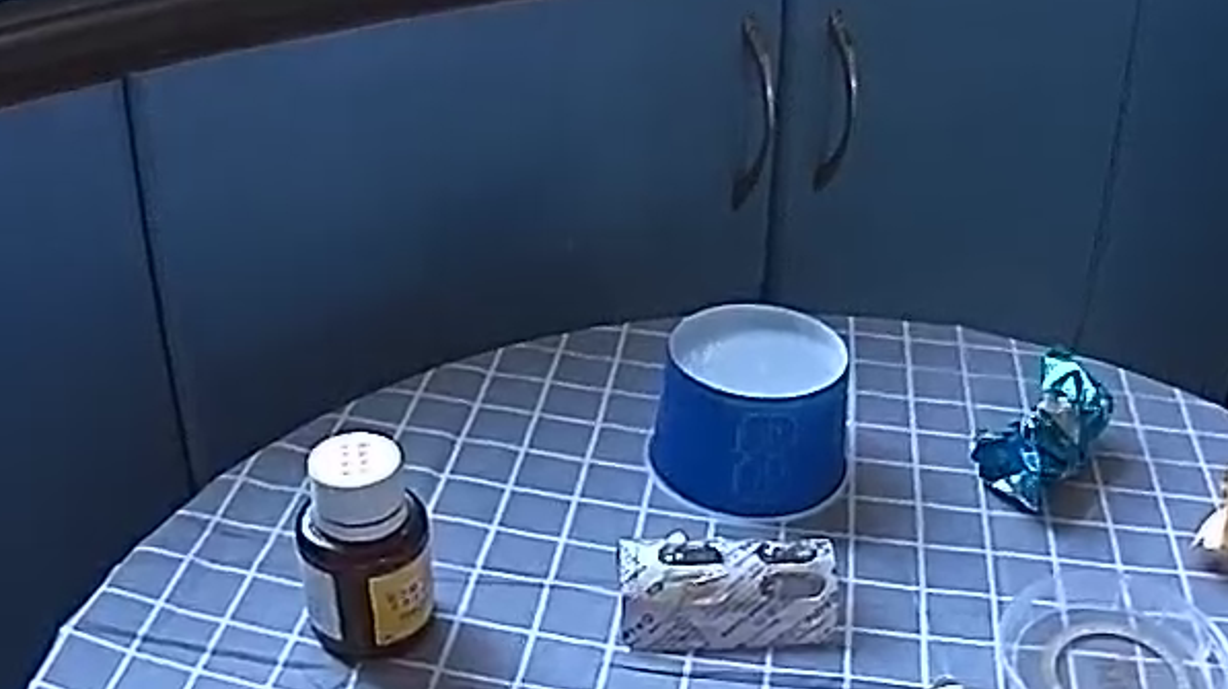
Q: With the camera looking straight north, which compass direction, east or west, leads from the blue cup toward the blue wrapper?
A: east
Q: Suppose the blue wrapper gets nudged to the right in the picture; would it end up more centred?
A: no
Q: Would turning the camera left reduce the error in centring the brown pill bottle at <367, 531>?
A: yes
Q: When the brown pill bottle at <367, 531> is pulled away from the blue cup, which side of the brown pill bottle at <367, 531> goes first, left or right?
A: left
Q: If detections are sorted by top-left-origin y in ascending order, which comes first, the brown pill bottle at <367, 531> or the blue cup?
A: the blue cup
